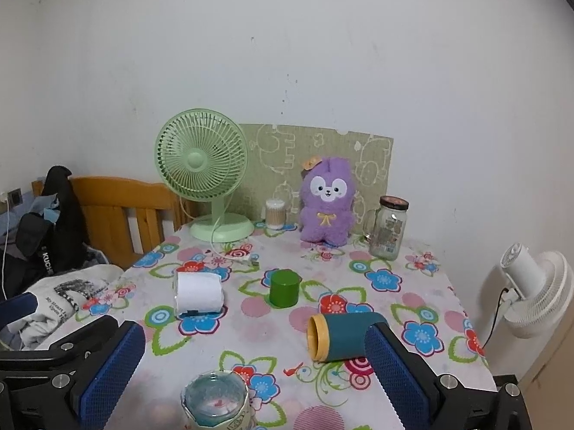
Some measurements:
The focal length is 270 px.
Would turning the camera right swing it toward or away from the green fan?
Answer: Away from
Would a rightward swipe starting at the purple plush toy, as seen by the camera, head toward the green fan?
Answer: No
